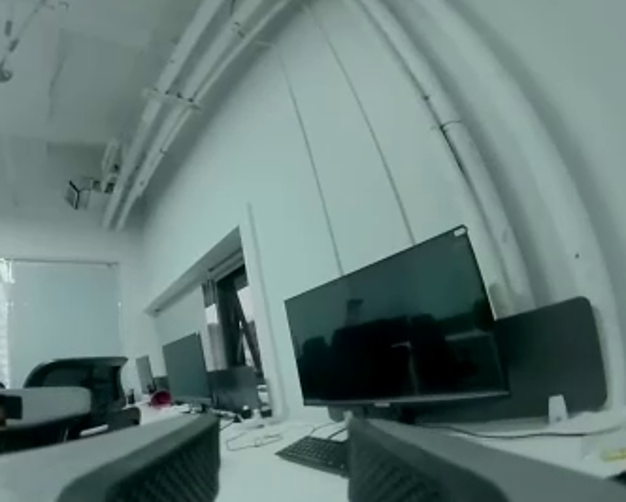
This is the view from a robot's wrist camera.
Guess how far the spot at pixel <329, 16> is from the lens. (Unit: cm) Roughly 127 cm.
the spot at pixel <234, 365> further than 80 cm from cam Yes.
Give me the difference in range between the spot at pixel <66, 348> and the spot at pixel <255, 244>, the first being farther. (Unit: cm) Roughly 71 cm.
